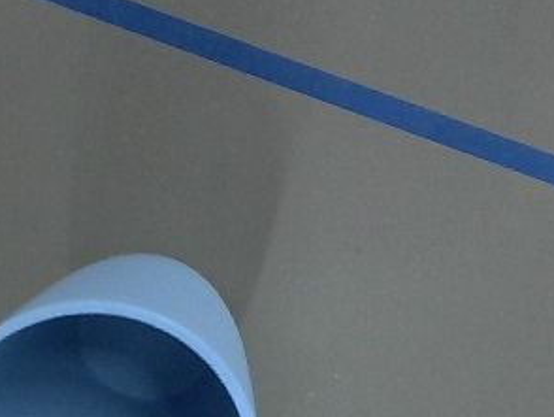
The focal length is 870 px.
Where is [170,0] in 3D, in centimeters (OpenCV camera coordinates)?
(-3.7, -7.2, 29.6)

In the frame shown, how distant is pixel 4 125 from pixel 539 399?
0.21 m

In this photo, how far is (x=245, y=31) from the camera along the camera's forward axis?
0.30 meters

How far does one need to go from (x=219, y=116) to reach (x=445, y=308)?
10.5cm

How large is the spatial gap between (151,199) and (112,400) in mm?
71

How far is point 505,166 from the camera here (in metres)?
0.31

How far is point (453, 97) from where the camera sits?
0.30 metres

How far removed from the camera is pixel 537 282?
0.32 m

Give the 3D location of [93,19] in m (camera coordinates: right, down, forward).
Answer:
(-0.064, -0.065, 0.296)

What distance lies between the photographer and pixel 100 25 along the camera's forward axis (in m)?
0.30

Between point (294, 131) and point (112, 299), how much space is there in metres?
0.11

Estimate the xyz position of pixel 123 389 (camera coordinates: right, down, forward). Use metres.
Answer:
(-0.054, 0.063, 0.315)

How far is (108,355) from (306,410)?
73 millimetres

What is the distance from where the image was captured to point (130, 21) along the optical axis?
29.7cm

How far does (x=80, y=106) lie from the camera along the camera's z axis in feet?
0.99

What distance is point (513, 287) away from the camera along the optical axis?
1.034ft

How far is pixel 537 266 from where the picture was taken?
12.37 inches
